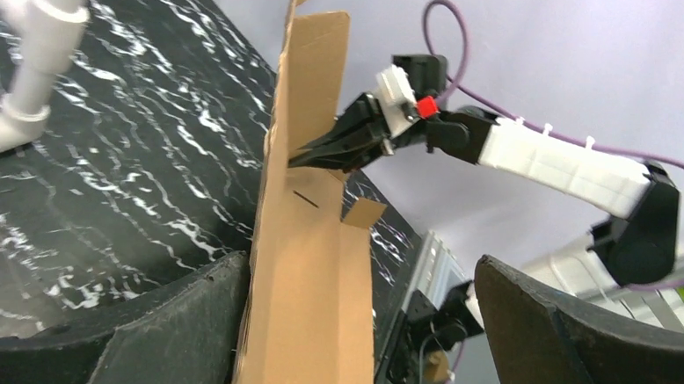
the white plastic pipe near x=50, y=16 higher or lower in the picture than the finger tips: Higher.
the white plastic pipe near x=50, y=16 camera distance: 28 cm.
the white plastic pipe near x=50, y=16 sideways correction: Left: 23 cm.
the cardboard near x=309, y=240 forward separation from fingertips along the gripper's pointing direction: 22 cm.
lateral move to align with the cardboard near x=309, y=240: Left: 8 cm.
